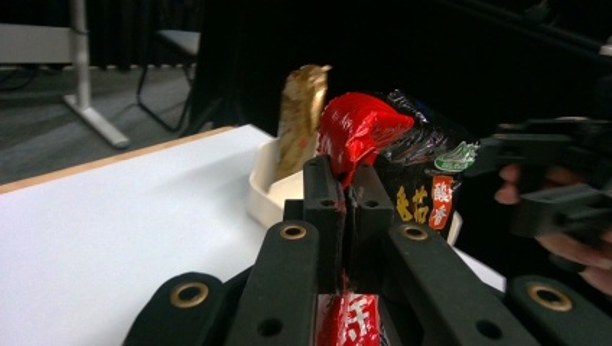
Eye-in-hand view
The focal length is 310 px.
**Compute the depth of the point at column 132, row 139 in camera coordinates. (in millimeters) Tell me briefly.**
1547 mm.

**how far away is the crumpled foil at column 365, row 126 from the camera in this shot
(in millimeters) Tell me briefly.**
Approximately 105 mm.

**Tell me by how much the point at column 152, row 77 is farther from the camera than the point at column 160, row 271. (in millimeters) Tell me briefly.**
Looks like 1925 mm.

**At what distance from the camera does the point at column 537, row 123 appear? (in millimeters) Tell me briefly.**
Approximately 231 mm.

**depth from camera for the point at column 396, row 129
(in millimeters) Tell me briefly.**
Close to 117 mm.

**Say the depth of the point at column 185, row 231. (in millimeters) Answer in a sentence.**
The point at column 185, row 231 sits about 347 mm away.

**Give me the range from the camera to the point at column 497, row 250. (in millimeters) Tell me briefly.**
Roughly 728 mm.

